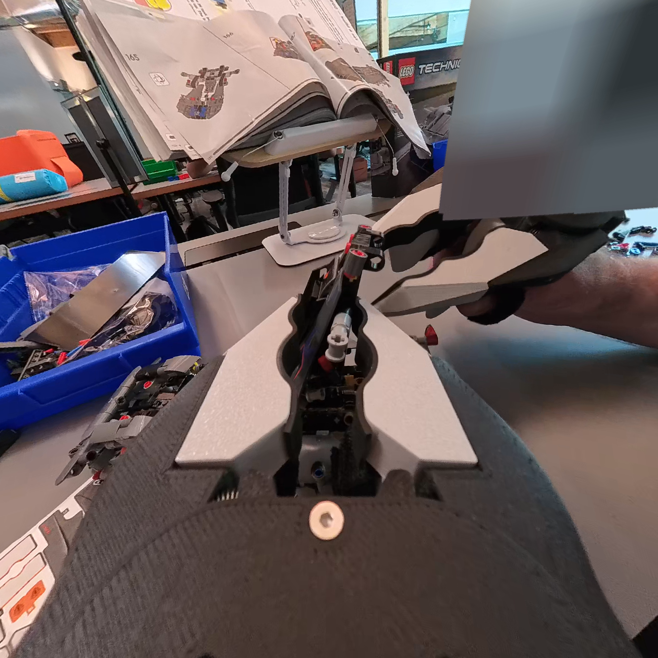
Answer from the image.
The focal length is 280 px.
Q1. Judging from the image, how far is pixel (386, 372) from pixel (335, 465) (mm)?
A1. The segment joining pixel (386, 372) and pixel (335, 465) has a length of 89 millimetres.

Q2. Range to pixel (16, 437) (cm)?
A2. The estimated depth of pixel (16, 437) from the camera is 25.1 centimetres.

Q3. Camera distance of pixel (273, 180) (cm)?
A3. Pixel (273, 180) is at a depth of 126.0 centimetres.

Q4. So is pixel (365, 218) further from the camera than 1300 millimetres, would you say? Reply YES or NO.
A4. NO

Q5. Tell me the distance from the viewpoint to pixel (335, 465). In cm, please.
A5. Seen from the camera, pixel (335, 465) lies at a depth of 15.0 centimetres.

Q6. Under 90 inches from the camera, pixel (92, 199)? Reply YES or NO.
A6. YES

